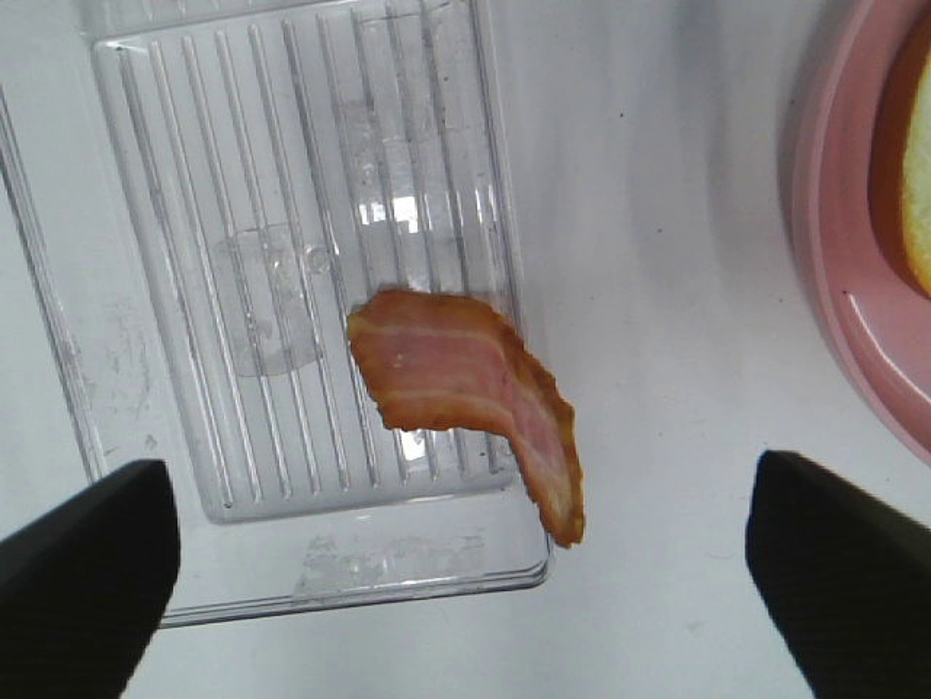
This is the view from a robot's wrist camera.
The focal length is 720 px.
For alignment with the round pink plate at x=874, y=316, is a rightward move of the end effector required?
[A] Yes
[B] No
A
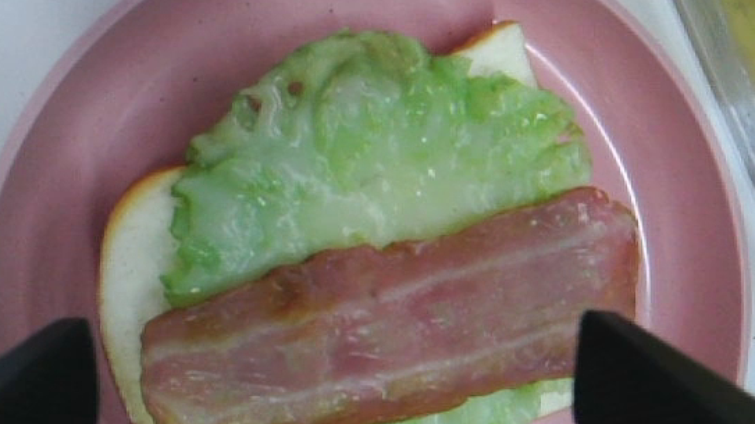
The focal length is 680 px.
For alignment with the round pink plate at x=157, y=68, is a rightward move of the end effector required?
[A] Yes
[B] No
B
